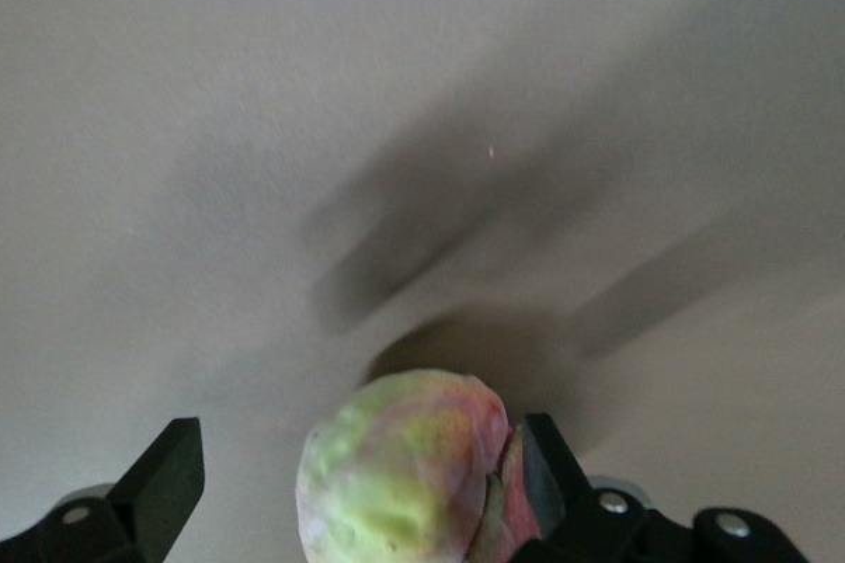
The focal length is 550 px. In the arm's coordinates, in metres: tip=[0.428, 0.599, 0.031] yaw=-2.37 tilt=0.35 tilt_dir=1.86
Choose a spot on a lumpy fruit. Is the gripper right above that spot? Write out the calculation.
Lumpy fruit: pixel (403, 471)
Going straight down, the gripper lands at: (363, 426)
Offset right in the picture ≈ 0.015 m
Offset up in the picture ≈ 0.010 m (measured in the arm's xy plane; from this camera angle, the point appears below the landing spot)
Picture right, in the arm's axes = (cos(yaw), sin(yaw)) = (cos(-2.37), sin(-2.37)) = (-0.717, -0.697)
Picture up, in the arm's axes = (-sin(yaw), cos(yaw)) = (0.697, -0.717)
Move = offset right × picture right + offset up × picture up = 0.015 × (-0.717, -0.697) + 0.010 × (0.697, -0.717) = (-0.004, -0.018) m
Target = tip + move = (0.428, 0.599) + (-0.004, -0.018) = (0.424, 0.581) m
Length of the move = √((-0.004)² + (-0.018)²) = 0.018 m
Lined up (within 0.02 m)? 0.018 < 0.02, so yes
